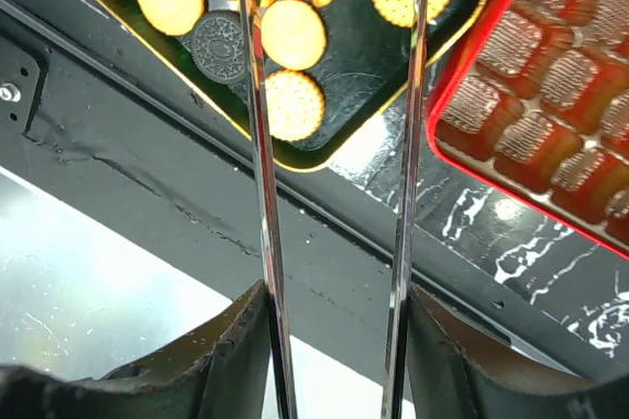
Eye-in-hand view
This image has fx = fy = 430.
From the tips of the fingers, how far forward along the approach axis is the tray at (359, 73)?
0.189 m more.

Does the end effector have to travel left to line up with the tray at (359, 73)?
No

